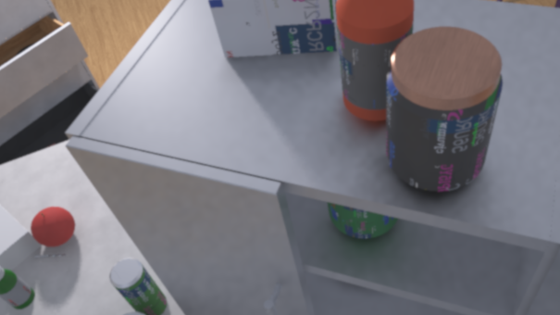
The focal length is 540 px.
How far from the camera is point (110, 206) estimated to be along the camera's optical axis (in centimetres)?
63.6

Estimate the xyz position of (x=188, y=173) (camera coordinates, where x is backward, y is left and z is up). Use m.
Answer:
(-0.509, 0.085, -0.015)

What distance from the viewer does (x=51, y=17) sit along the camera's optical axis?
2062 millimetres

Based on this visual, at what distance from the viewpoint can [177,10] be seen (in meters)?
0.677

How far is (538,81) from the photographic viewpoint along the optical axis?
0.516m

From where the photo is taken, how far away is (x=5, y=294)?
37.70 inches

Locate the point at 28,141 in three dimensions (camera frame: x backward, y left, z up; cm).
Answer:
(-227.1, 102.7, 6.6)

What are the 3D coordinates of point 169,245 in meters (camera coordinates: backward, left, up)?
(-0.665, 0.133, -0.106)

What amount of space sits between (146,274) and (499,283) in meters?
0.554

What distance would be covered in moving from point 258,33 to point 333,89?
10.2cm

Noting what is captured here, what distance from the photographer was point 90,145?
550 millimetres

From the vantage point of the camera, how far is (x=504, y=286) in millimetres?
553

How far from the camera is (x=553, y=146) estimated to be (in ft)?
1.526

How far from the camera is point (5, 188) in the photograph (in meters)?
1.198
